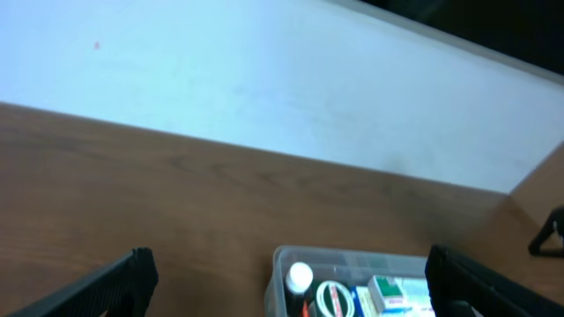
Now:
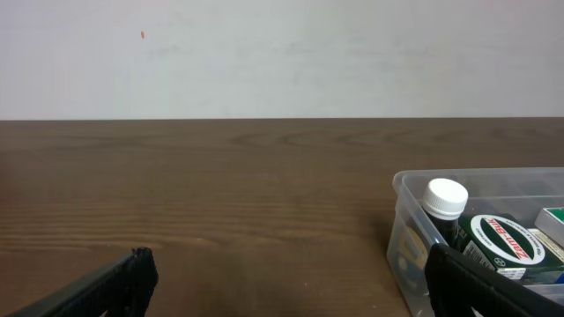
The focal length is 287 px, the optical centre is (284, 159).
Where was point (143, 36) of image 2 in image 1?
[96, 46]
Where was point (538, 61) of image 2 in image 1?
[427, 141]
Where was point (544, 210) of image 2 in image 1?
[373, 277]
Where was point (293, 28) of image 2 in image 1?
[243, 75]
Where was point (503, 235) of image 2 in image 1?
[334, 299]
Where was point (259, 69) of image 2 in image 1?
[206, 100]
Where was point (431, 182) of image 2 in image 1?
[292, 266]
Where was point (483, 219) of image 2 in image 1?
[327, 285]
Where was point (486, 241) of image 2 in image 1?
[321, 304]
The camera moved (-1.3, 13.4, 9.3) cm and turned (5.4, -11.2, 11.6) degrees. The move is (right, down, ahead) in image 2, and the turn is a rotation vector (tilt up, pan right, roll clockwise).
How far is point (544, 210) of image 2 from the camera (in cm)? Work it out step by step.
Match in image 1: (373, 277)
Lens distortion: small
Corrected for the turn = (373, 277) rotated by (-5.4, 11.2, -11.6) degrees = (474, 294)
Parallax in y = 294 − 210 = 84 px
Pixels from centre = 294 − 159 = 135 px
Depth = (focal length × move down − pixels from centre × move ahead) ÷ parallax = (287 × 13.4 − 135 × 9.3) ÷ 84 = (3845.8 − 1255.5) ÷ 84 = 2590.3 ÷ 84 = 30.8 cm
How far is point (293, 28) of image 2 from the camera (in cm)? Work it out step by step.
Match in image 1: (243, 75)
Lens distortion: small
Corrected for the turn = (243, 75) rotated by (-5.4, 11.2, -11.6) degrees = (287, 108)
Parallax in y = 108 − 28 = 80 px
Pixels from centre = 108 − 159 = -51 px
Depth = (focal length × move down − pixels from centre × move ahead) ÷ parallax = (287 × 13.4 − (-51) × 9.3) ÷ 80 = (3845.8 − (-474.3)) ÷ 80 = 4320.1 ÷ 80 = 54.0 cm
